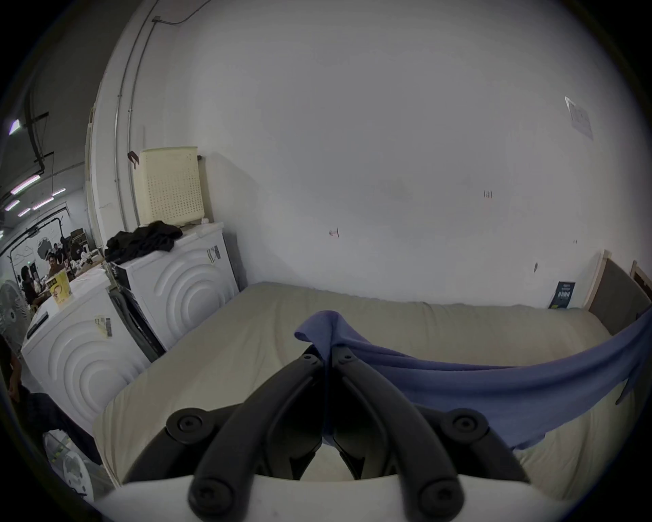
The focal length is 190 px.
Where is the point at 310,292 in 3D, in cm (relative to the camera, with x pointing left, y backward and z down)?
(7.3, -89.6, 14.2)

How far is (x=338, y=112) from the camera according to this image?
0.633 m

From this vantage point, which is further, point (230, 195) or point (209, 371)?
point (230, 195)

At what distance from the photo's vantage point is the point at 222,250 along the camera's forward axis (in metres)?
0.965

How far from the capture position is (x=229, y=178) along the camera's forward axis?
0.955 m

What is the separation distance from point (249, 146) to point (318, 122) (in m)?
0.395

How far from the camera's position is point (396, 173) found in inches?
26.05

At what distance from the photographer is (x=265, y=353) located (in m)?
0.557

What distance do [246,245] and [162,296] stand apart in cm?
57.7

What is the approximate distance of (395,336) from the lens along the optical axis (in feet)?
1.940

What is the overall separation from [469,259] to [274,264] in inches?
38.46

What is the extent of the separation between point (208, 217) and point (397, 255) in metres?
1.197

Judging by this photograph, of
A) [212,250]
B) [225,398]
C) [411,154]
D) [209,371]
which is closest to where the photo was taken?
[225,398]

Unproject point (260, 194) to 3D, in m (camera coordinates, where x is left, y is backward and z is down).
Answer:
(0.341, -0.923, -0.345)

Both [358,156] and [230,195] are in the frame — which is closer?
[358,156]

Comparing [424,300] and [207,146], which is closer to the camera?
[424,300]

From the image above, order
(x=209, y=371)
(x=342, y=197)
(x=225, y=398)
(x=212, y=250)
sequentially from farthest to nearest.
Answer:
1. (x=212, y=250)
2. (x=342, y=197)
3. (x=209, y=371)
4. (x=225, y=398)

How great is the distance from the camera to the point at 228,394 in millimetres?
409

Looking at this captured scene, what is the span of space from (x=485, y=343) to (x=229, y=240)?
1405 mm

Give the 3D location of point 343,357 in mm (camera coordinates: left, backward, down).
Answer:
(-9, -91, 49)

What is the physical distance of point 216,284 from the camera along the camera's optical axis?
92.7 cm

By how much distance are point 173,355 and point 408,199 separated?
107.8cm

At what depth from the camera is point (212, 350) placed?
55.5 cm
